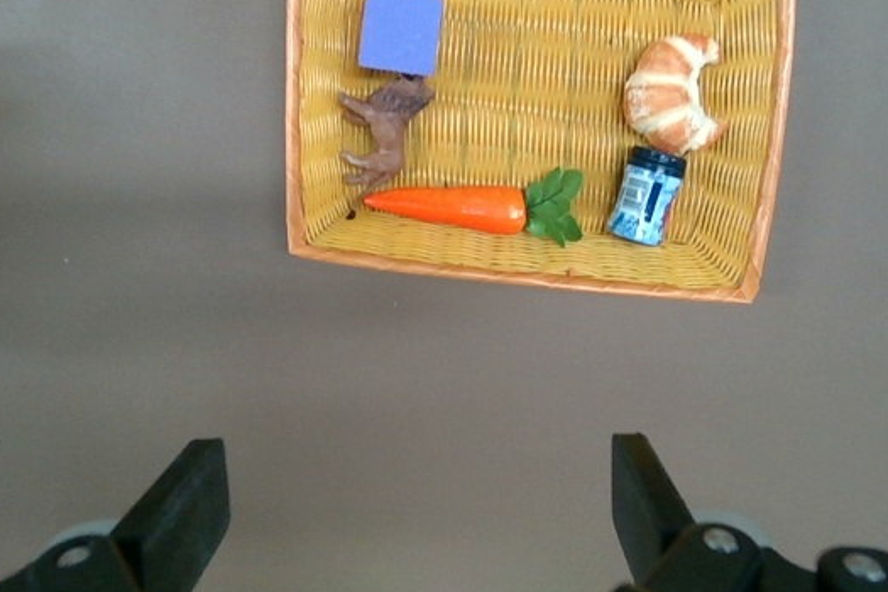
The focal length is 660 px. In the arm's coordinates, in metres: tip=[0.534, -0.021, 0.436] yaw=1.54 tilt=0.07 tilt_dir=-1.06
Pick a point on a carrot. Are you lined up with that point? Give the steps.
Carrot: at (489, 208)
Spot straight below the gripper: (476, 204)
Gap right in the picture ≈ 0.012 m
Gap up in the picture ≈ -0.004 m
Picture right, in the arm's axes = (cos(yaw), sin(yaw)) = (cos(1.54), sin(1.54)) = (0.031, 1.000)
Picture up, in the arm's axes = (-sin(yaw), cos(yaw)) = (-1.000, 0.031)
Move = gap right * picture right + gap up * picture up = 0.012 * (0.031, 1.000) + (-0.004) * (-1.000, 0.031) = (0.004, 0.012) m
Goal = tip + move = (0.534, -0.021) + (0.004, 0.012) = (0.538, -0.009) m
Distance to move = sqrt(0.004^2 + 0.012^2) = 0.013 m
Lined up (within 0.02 m)? 0.013 < 0.02, so yes
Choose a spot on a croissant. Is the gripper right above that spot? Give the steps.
Croissant: at (662, 107)
Spot straight below the gripper: (476, 204)
Gap right in the picture ≈ 0.154 m
Gap up in the picture ≈ 0.083 m
Picture right, in the arm's axes = (cos(yaw), sin(yaw)) = (cos(1.54), sin(1.54)) = (0.031, 1.000)
Picture up, in the arm's axes = (-sin(yaw), cos(yaw)) = (-1.000, 0.031)
Move = gap right * picture right + gap up * picture up = 0.154 * (0.031, 1.000) + 0.083 * (-1.000, 0.031) = (-0.078, 0.157) m
Goal = tip + move = (0.534, -0.021) + (-0.078, 0.157) = (0.456, 0.136) m
Distance to move = sqrt((-0.078)^2 + 0.157^2) = 0.175 m
Lined up (within 0.02 m)? 0.175 >= 0.02, so no
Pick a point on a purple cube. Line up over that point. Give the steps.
Purple cube: at (403, 22)
Spot straight below the gripper: (476, 204)
Gap right in the picture ≈ -0.054 m
Gap up in the picture ≈ 0.149 m
Picture right, in the arm's axes = (cos(yaw), sin(yaw)) = (cos(1.54), sin(1.54)) = (0.031, 1.000)
Picture up, in the arm's axes = (-sin(yaw), cos(yaw)) = (-1.000, 0.031)
Move = gap right * picture right + gap up * picture up = -0.054 * (0.031, 1.000) + 0.149 * (-1.000, 0.031) = (-0.151, -0.049) m
Goal = tip + move = (0.534, -0.021) + (-0.151, -0.049) = (0.383, -0.070) m
Distance to move = sqrt((-0.151)^2 + (-0.049)^2) = 0.159 m
Lined up already (within 0.02 m)? 0.159 >= 0.02, so no
